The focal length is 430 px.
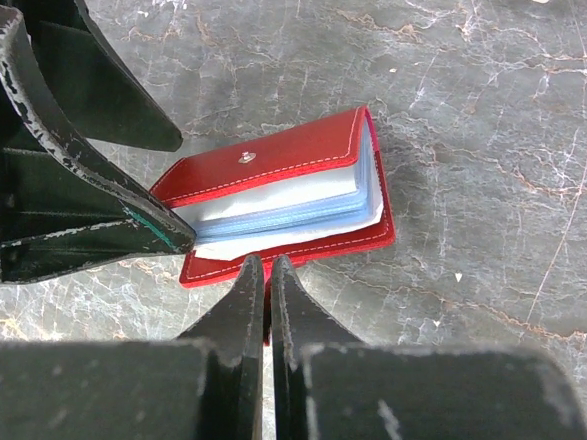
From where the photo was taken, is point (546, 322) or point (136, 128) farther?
point (136, 128)

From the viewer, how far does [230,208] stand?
186mm

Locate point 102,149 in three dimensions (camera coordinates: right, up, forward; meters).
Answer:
(-0.130, 0.048, 0.288)

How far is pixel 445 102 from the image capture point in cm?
21.6

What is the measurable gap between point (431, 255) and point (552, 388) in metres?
0.183

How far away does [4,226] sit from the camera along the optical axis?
0.146m

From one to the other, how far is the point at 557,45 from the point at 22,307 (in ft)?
1.172

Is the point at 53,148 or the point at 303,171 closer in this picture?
the point at 53,148

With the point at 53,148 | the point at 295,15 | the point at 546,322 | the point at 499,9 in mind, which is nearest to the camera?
the point at 53,148

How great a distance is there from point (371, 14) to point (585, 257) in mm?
158

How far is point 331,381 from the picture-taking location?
32mm

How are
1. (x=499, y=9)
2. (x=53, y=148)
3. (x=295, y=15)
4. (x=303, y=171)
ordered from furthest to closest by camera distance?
(x=295, y=15) > (x=499, y=9) > (x=303, y=171) > (x=53, y=148)

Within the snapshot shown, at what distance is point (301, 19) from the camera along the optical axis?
24.8 centimetres

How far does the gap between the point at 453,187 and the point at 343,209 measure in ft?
0.222

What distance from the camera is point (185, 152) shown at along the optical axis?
0.264 meters

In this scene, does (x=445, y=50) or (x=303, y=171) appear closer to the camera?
(x=303, y=171)

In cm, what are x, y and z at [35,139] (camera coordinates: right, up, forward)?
(-8.2, 2.6, 13.3)

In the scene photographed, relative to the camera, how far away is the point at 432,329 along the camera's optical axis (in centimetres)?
20.6

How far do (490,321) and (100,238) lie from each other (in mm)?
174

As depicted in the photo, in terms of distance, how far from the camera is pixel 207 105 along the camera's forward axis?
263 mm

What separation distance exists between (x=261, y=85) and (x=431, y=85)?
9.5cm

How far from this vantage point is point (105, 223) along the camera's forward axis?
16.8 cm

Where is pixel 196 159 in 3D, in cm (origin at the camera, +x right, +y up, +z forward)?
(-4.8, 3.0, 21.3)
